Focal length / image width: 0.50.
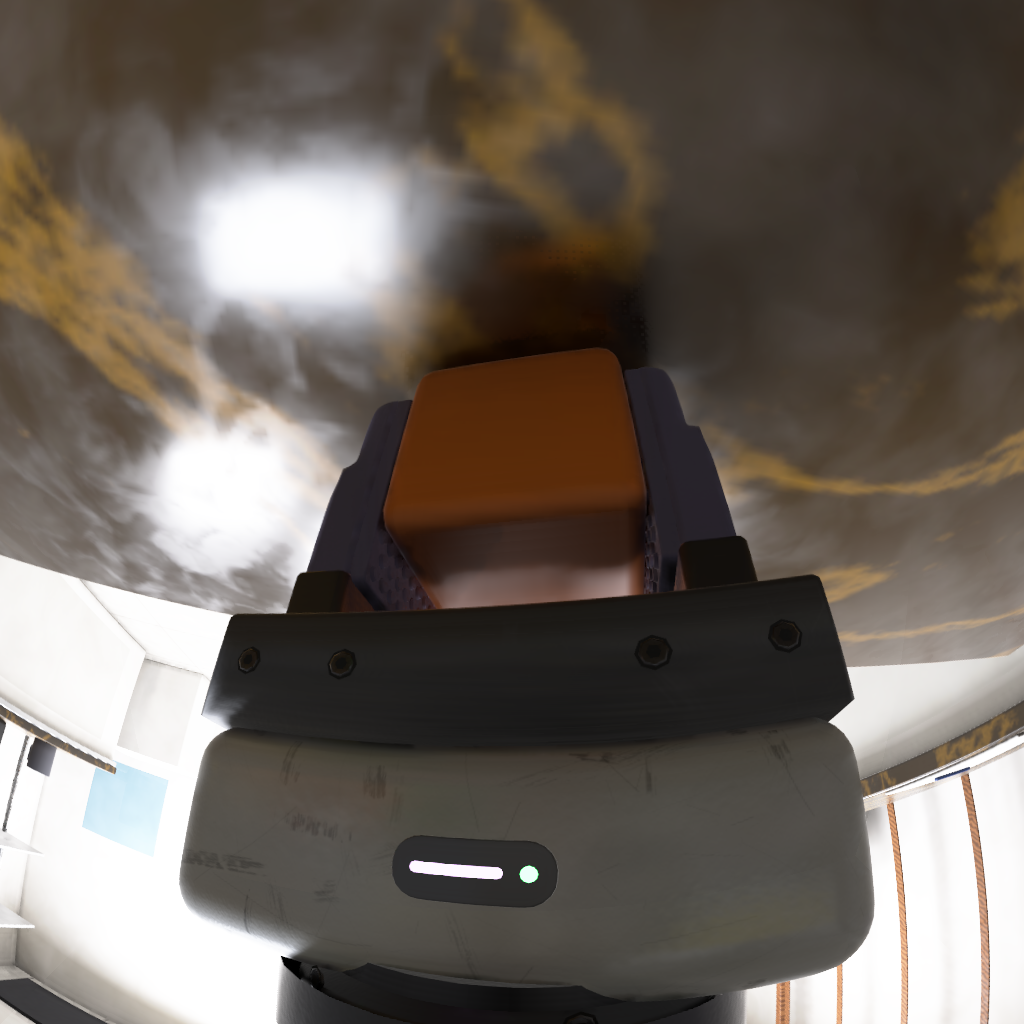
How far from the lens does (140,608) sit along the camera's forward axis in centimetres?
224.0

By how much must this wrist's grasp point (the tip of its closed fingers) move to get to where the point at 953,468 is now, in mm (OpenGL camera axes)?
(163, -2, -11)

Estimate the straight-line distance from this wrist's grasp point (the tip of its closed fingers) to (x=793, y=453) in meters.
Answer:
0.086

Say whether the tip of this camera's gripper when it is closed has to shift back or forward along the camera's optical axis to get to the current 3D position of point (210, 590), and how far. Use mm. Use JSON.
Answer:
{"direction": "forward", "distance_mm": 96}

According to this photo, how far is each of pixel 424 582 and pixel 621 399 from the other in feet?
0.185

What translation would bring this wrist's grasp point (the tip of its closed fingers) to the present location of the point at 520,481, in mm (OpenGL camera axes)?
(-3, -13, 40)

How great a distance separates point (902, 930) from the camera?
4.715 ft

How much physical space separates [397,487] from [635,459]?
4.5cm

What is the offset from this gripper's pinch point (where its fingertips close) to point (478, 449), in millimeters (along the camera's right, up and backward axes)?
(-11, -6, 33)

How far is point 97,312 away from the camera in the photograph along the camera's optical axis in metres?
0.107

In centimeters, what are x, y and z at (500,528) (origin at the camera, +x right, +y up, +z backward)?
(-0.2, -0.3, -9.0)

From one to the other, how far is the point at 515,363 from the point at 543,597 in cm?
5.4

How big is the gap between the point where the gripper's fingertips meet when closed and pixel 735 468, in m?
0.069

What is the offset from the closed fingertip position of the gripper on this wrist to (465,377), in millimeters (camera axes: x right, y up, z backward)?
(-15, 13, 15)

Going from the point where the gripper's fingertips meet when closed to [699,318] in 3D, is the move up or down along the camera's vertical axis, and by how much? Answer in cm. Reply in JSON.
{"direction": "up", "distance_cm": 2.9}

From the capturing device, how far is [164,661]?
287.9cm

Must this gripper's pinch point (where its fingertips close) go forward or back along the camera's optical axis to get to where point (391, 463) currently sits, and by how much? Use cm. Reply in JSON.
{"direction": "back", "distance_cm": 2.5}

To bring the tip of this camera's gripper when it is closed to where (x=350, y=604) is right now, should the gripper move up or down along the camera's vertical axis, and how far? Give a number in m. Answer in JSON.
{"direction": "down", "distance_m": 0.035}

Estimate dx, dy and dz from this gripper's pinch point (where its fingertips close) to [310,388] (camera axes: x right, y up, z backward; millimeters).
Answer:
(-61, 16, -2)

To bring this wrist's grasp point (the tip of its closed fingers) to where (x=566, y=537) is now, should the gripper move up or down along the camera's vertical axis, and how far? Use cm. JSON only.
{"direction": "down", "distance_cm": 2.3}
